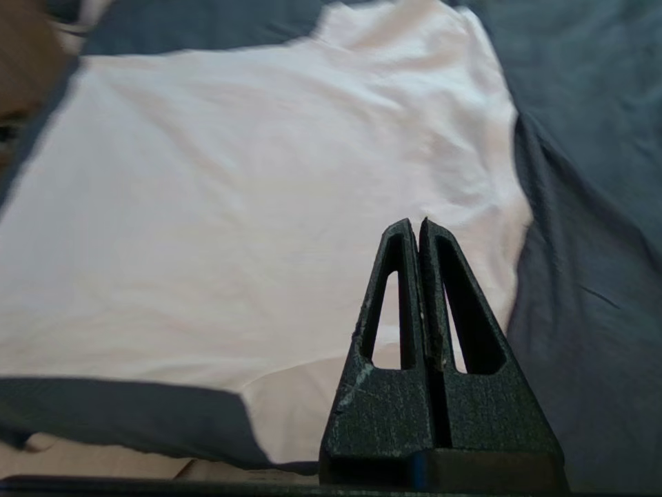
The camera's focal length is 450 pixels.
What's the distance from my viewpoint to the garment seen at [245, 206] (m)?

0.533 metres.

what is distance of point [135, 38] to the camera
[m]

0.781 metres.

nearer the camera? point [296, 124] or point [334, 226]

Point [334, 226].

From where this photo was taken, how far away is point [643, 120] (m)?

0.430 metres.

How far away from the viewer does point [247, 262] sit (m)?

0.495 metres.

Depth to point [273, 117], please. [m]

0.590 metres.

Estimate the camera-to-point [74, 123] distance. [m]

0.710 metres.

